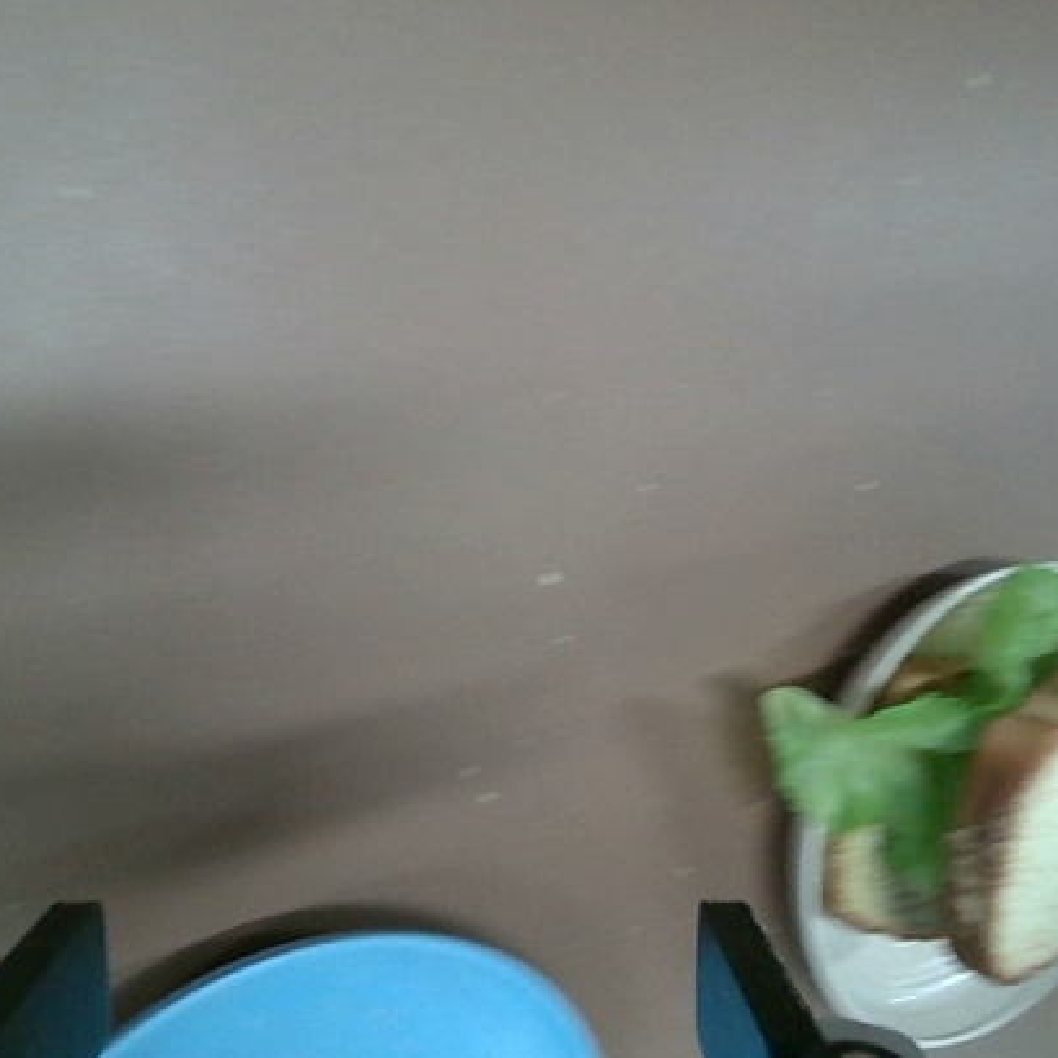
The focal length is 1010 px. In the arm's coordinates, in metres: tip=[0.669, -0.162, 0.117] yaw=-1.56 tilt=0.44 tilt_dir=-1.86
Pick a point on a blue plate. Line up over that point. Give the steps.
Blue plate: pixel (376, 1043)
Going straight down, the gripper lands at: (240, 683)
Offset right in the image ≈ 0.031 m
Offset up in the image ≈ -0.118 m
Image right, in the arm's axes = (cos(yaw), sin(yaw)) = (cos(-1.56), sin(-1.56)) = (0.011, -1.000)
Image up, in the arm's axes = (-sin(yaw), cos(yaw)) = (1.000, 0.011)
Move = offset right * image right + offset up * image up = 0.031 * (0.011, -1.000) + (-0.118) * (1.000, 0.011) = (-0.118, -0.032) m
New position = tip + move = (0.669, -0.162) + (-0.118, -0.032) = (0.551, -0.194) m
Length of the move = sqrt((-0.118)^2 + (-0.032)^2) = 0.122 m
Lined up before moving (within 0.02 m)? 0.122 >= 0.02, so no
